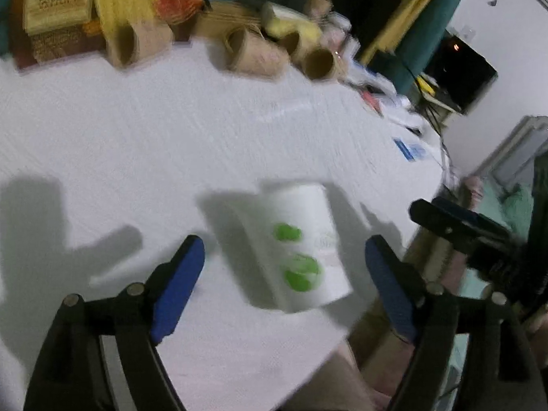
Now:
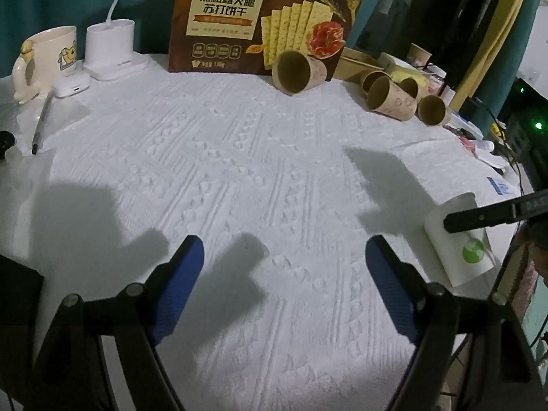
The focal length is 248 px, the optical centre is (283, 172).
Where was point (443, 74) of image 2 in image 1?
[347, 24]
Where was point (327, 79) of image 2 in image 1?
[181, 43]
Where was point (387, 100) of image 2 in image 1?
[245, 60]
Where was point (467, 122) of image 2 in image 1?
[375, 76]
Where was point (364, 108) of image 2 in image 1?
[221, 70]
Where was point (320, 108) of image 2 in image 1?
[153, 81]
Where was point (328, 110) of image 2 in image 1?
[164, 81]
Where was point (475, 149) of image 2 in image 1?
[380, 107]
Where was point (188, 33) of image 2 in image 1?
[25, 29]
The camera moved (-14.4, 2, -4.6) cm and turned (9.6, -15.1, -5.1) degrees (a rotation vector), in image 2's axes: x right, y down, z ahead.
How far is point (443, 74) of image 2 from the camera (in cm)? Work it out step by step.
Match in image 1: (347, 24)
Lens distortion: too large to triangulate
Depth by eye ~ 60.6 cm
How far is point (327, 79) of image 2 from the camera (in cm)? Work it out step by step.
Match in image 1: (181, 43)
Lens distortion: too large to triangulate
Depth by eye ~ 49.4 cm
